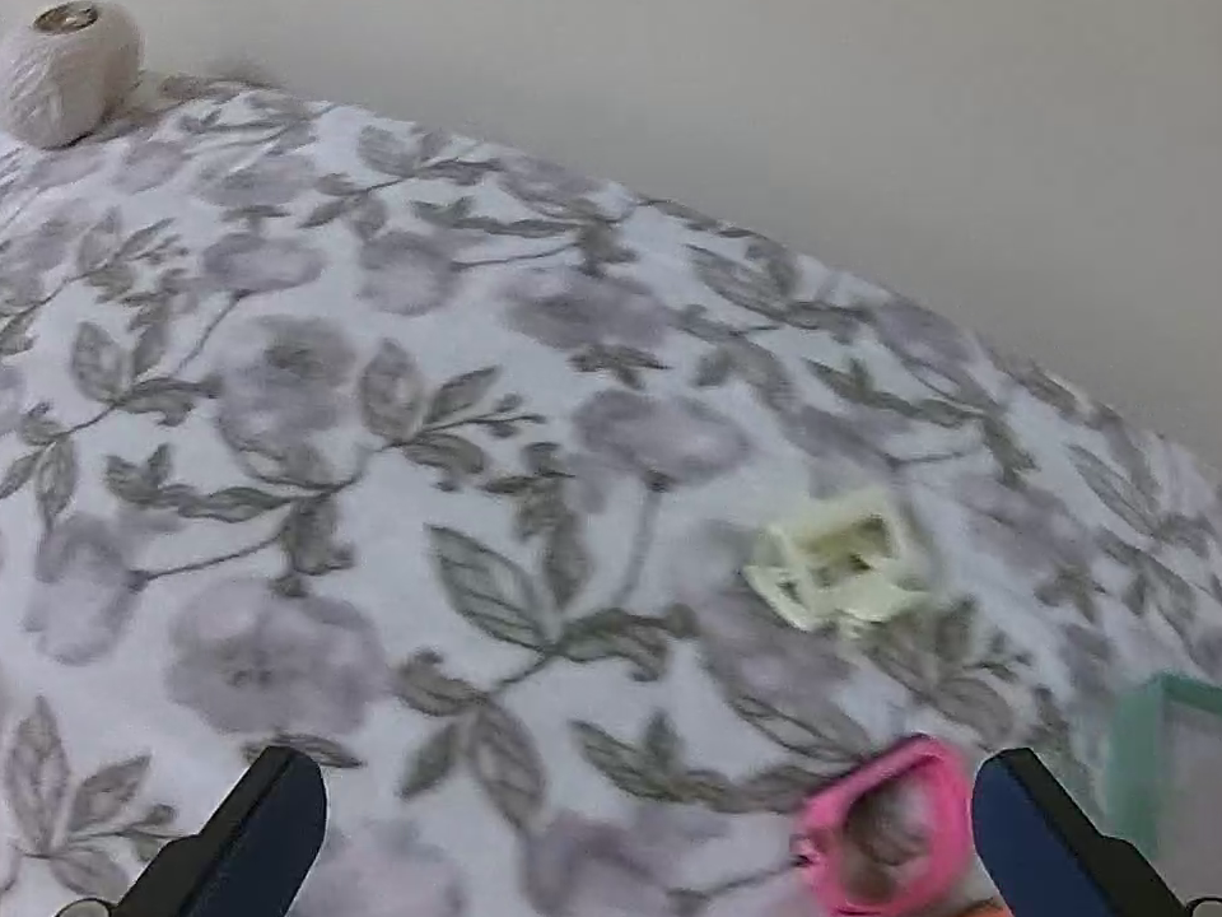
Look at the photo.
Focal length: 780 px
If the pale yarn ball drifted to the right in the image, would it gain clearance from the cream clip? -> No.
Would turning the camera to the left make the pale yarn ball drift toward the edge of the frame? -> No.
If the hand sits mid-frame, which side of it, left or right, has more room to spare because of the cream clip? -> Left.
